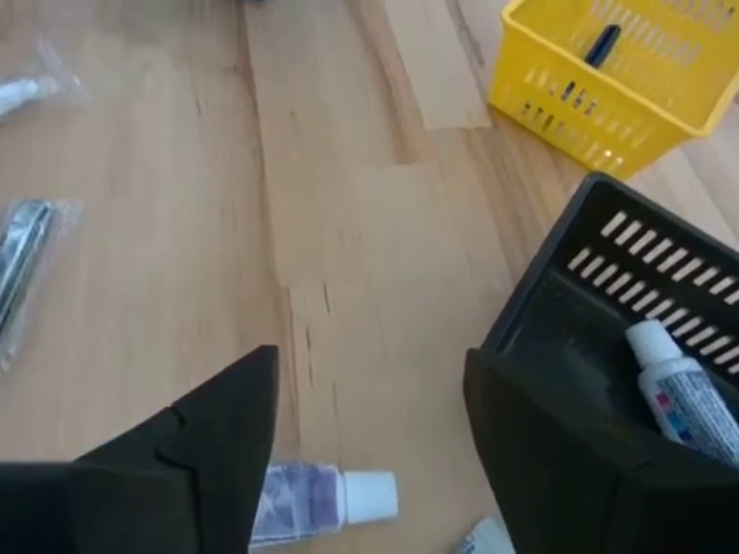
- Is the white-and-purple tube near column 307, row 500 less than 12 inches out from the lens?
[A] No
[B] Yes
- [B] Yes
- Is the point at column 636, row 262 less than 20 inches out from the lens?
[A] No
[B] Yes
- [B] Yes
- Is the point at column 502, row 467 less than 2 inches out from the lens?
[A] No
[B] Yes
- [A] No
